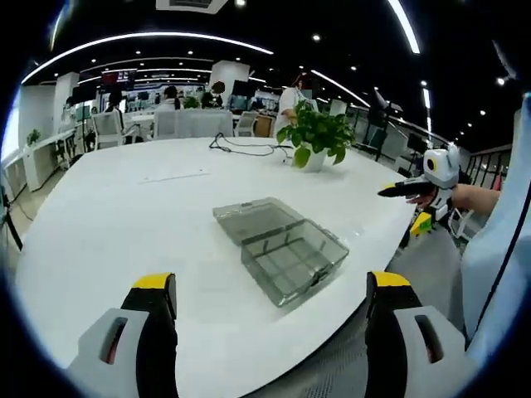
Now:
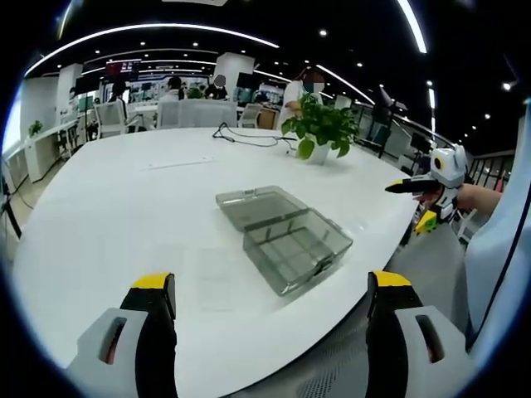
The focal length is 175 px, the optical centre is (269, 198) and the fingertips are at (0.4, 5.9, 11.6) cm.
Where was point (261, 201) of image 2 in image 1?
[258, 214]
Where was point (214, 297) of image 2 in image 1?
[213, 309]
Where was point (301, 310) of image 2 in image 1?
[299, 320]
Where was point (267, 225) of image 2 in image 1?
[264, 238]
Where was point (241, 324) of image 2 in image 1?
[239, 335]
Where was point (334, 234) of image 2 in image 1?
[331, 244]
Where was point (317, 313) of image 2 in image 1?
[314, 323]
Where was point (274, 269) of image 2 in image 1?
[270, 282]
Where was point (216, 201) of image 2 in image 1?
[213, 215]
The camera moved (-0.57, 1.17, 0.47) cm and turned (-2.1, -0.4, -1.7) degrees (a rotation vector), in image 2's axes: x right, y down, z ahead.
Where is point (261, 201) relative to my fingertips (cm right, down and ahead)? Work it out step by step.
In image 1: (258, 214)
Lens distortion: small
Without the rotation = (258, 214) rotated by (2.1, 0.4, 1.7) degrees = (259, 207)
Disparity in y = 207 - 201 = 6 px, too small to triangulate
Depth by eye: about 37.5 cm
Right of the camera: about -1.7 cm
Down from the camera: about 0.8 cm
Offset = (right, down, depth) - fingertips = (-1.7, 0.8, 37.5) - (0.4, 5.9, 11.6) = (-2.1, -5.1, 25.9) cm
Between the fingers? no
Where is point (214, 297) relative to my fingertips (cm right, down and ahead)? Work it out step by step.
In image 1: (213, 309)
Lens distortion: too large to triangulate
Depth by eye: about 19.6 cm
Right of the camera: about -7.3 cm
Down from the camera: about 13.1 cm
Offset = (right, down, depth) - fingertips = (-7.3, 13.1, 19.6) - (0.4, 5.9, 11.6) = (-7.7, 7.2, 8.0) cm
Between the fingers? no
